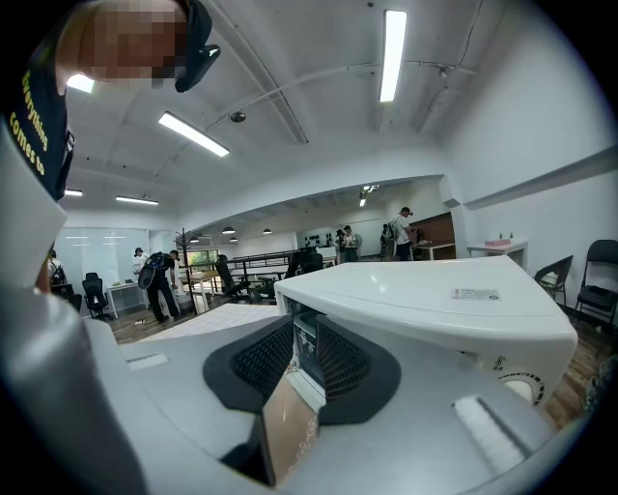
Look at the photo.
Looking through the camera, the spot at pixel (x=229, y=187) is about 11.2 feet away.
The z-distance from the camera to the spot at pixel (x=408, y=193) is 13.5 feet.
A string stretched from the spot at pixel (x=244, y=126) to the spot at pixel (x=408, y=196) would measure 16.4 feet.
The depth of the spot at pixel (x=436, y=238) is 10.4 feet.
